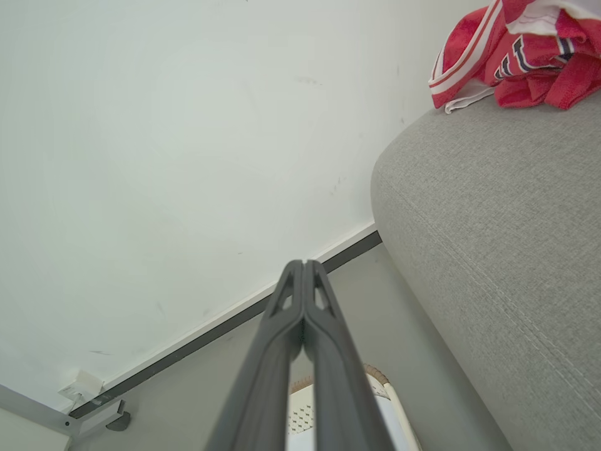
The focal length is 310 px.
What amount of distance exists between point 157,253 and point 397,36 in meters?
0.701

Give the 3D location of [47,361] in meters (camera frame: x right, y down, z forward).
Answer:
(-0.766, 0.410, 0.880)

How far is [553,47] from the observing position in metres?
0.224

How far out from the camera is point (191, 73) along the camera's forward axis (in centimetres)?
58.0

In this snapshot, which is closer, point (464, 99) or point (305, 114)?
point (464, 99)

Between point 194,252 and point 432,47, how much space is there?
68.5 cm

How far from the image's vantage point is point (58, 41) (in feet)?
1.735

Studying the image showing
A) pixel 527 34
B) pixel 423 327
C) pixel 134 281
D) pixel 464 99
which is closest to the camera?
pixel 527 34

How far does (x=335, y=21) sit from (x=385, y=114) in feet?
0.652

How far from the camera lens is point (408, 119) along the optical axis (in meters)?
0.666

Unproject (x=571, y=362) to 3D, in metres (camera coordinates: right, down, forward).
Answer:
(0.152, 0.076, 0.155)

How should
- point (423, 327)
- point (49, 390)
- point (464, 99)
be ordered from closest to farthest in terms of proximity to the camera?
point (464, 99)
point (423, 327)
point (49, 390)

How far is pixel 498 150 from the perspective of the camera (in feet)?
0.886

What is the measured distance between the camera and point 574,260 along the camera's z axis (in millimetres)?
175

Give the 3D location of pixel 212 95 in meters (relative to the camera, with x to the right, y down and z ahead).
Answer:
(-0.167, -0.247, 0.602)

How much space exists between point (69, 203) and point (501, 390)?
809mm

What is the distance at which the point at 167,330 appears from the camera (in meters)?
0.877

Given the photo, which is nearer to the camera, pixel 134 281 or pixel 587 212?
pixel 587 212

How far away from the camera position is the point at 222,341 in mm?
887

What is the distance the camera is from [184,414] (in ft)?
2.468

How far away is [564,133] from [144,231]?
2.469 feet

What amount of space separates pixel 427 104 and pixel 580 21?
0.473 metres
